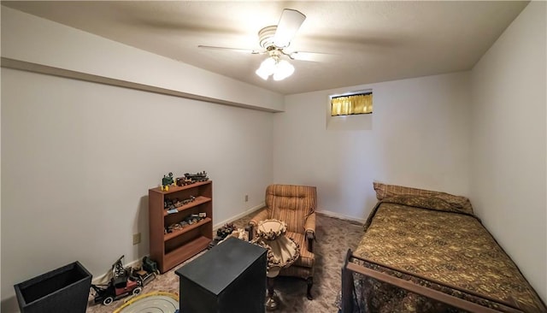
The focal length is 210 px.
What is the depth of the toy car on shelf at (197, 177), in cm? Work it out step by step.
Edges: (185, 177), (207, 174)
True span: about 30.5 cm
Span in the image = sqrt((207 - 185)^2 + (177 - 174)^2) = 22 px
Depth = focal length * true span / span in the image = 210 * 30.5 / 22 = 291.1 cm
